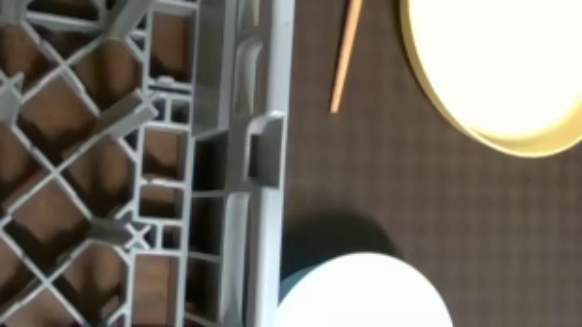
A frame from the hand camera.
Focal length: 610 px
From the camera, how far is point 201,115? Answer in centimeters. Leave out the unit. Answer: 31.7
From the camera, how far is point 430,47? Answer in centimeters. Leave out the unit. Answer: 41.3
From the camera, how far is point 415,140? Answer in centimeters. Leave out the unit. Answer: 40.6
